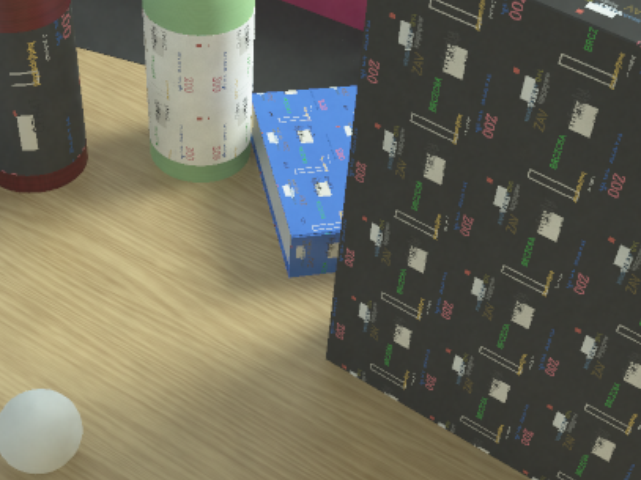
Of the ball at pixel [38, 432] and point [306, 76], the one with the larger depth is point [306, 76].
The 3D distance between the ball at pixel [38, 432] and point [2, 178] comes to 227mm.
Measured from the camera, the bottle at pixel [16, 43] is 629mm away.
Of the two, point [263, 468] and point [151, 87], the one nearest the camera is point [263, 468].
